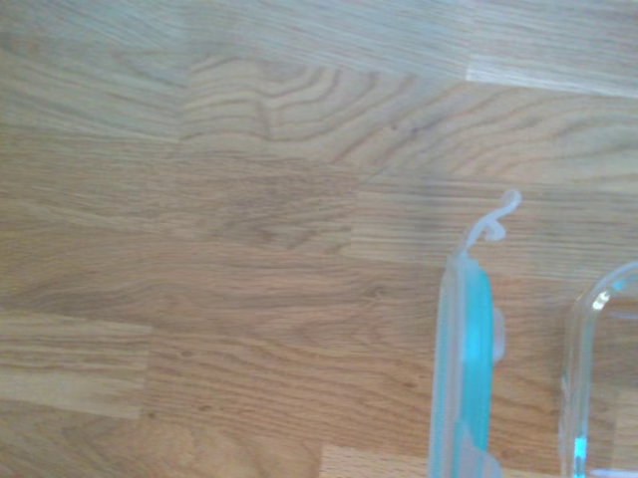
What's the camera's distance to the spot at pixel (x=576, y=349)?
31.7 cm

What's the camera's distance to the spot at pixel (x=318, y=225)?
32.4 cm

What's the camera's distance to the spot at pixel (x=25, y=276)?
32.9 cm

What's the camera's distance to the spot at pixel (x=51, y=113)?
33.2 cm

What's the camera's distance to the spot at pixel (x=263, y=289)?
32.4 cm

